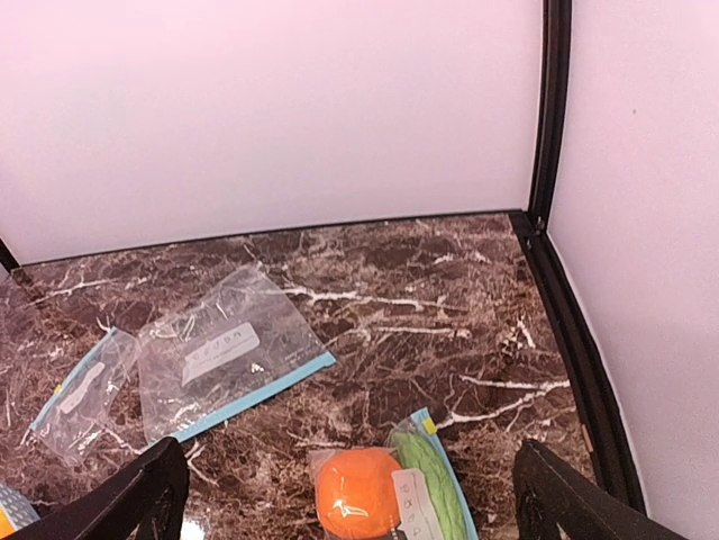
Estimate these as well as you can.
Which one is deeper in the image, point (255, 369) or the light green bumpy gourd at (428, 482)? Of the light green bumpy gourd at (428, 482) and point (255, 369), the more remote from the camera is point (255, 369).
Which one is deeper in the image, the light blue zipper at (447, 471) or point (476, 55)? Of point (476, 55) and the light blue zipper at (447, 471), the more remote from the camera is point (476, 55).
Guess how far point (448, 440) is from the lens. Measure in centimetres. Point (448, 440) is at a depth of 32.4 cm.
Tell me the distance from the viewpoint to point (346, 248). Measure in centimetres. From the lens, point (346, 248) is about 54.8 cm away.
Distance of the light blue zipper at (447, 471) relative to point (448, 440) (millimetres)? Measured point to point, point (448, 440) and the light blue zipper at (447, 471) are 63 mm apart.
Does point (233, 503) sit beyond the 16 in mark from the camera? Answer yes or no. No
